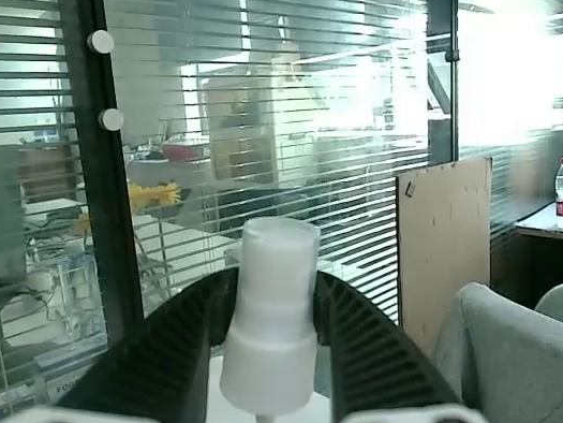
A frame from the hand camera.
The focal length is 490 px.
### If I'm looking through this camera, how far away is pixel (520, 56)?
Approximately 1.25 meters.

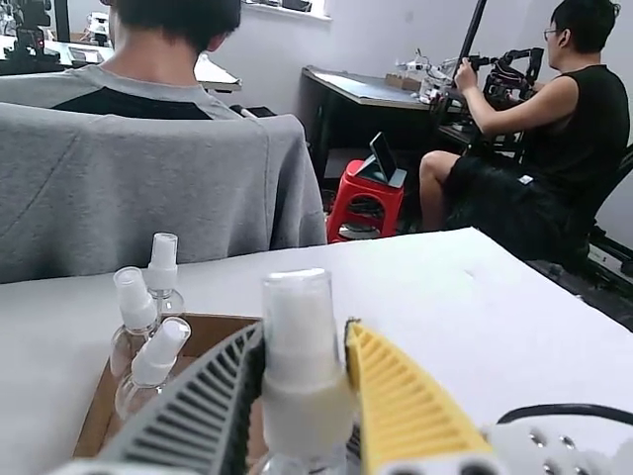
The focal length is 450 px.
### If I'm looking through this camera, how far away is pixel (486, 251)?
Approximately 0.77 meters.

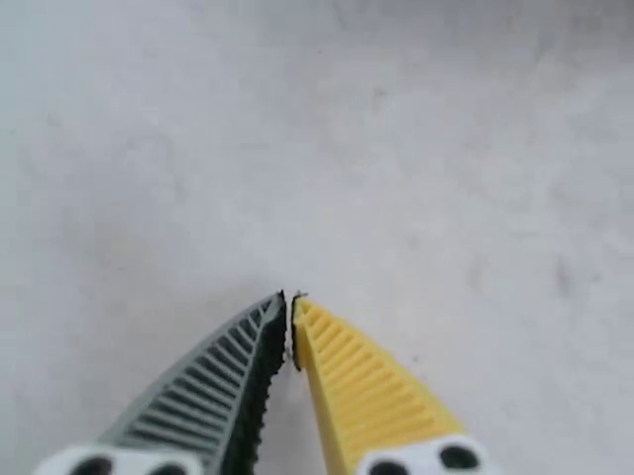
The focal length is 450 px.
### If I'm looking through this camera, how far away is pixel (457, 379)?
Approximately 0.16 meters.

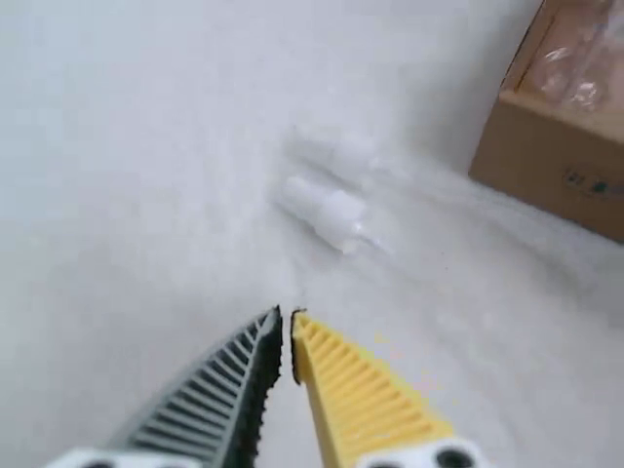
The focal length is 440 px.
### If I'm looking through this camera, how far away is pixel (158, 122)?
Approximately 0.26 meters.

